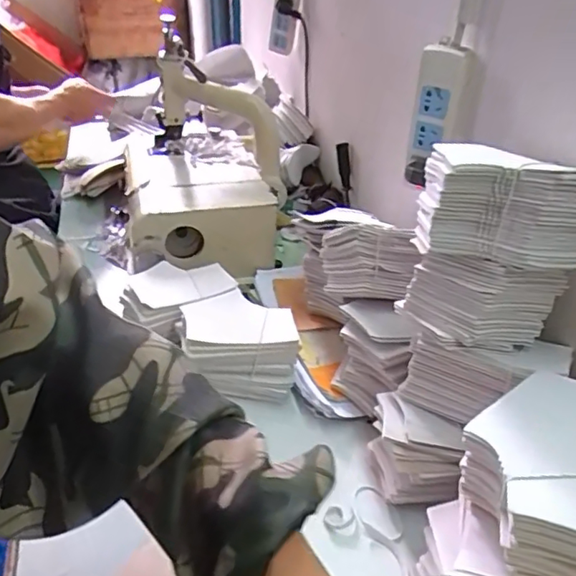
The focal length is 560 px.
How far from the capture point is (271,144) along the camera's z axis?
0.995 metres

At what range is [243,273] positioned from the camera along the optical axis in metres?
0.891

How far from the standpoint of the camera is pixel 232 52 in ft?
4.199

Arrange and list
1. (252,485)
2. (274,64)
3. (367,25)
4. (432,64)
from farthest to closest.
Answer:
(274,64), (367,25), (432,64), (252,485)

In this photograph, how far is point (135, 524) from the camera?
0.528m

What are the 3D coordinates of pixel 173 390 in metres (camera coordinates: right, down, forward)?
(-0.066, 0.059, 0.323)

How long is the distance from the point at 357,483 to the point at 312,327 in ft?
0.787

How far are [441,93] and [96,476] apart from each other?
528 millimetres

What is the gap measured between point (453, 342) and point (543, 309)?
0.278 ft

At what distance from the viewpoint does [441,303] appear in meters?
0.538

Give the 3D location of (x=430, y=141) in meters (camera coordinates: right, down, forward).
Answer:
(0.169, -0.174, 0.666)

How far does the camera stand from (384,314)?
67.6 cm

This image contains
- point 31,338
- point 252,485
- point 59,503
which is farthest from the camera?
point 59,503

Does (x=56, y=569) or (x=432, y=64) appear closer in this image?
(x=56, y=569)

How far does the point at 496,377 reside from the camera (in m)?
0.527

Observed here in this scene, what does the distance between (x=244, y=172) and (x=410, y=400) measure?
52.0 cm

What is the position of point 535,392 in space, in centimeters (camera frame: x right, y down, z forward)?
(20.4, 8.6, 46.2)

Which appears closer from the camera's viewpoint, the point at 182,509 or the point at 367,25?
the point at 182,509

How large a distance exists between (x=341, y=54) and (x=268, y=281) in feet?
1.579

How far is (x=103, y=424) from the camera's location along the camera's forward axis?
313mm

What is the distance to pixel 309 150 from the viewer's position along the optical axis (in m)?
1.168

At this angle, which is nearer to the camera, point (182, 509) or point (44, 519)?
point (182, 509)

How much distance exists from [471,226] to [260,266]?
0.453m
